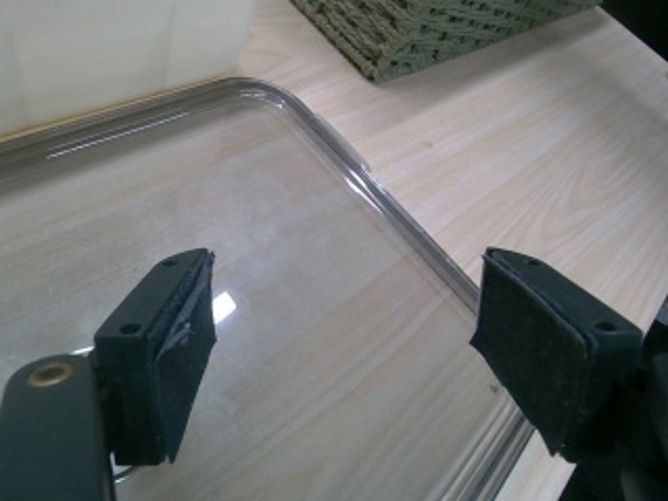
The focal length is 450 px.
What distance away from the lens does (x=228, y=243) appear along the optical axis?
0.580 ft

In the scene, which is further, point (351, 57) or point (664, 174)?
point (664, 174)

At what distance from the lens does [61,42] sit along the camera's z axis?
5.63 inches

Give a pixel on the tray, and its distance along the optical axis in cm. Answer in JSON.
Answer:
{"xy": [383, 197], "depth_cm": 22.1}

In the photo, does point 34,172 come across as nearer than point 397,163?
Yes

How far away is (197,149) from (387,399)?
130 mm

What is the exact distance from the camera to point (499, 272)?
0.09 metres

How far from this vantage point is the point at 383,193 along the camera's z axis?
0.22 m

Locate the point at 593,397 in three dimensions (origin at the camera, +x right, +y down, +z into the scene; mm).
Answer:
(39, 22, 71)

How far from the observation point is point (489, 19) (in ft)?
1.02

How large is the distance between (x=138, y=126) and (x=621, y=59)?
0.45m

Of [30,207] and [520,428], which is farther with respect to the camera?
[520,428]

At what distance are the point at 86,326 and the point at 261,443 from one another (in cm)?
6.8

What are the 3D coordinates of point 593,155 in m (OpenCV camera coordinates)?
(0.181, -0.067, 0.328)

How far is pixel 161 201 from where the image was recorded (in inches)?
6.86

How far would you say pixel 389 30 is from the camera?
246 millimetres

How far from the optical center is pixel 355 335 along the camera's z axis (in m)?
0.18

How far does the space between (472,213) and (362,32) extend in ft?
0.39
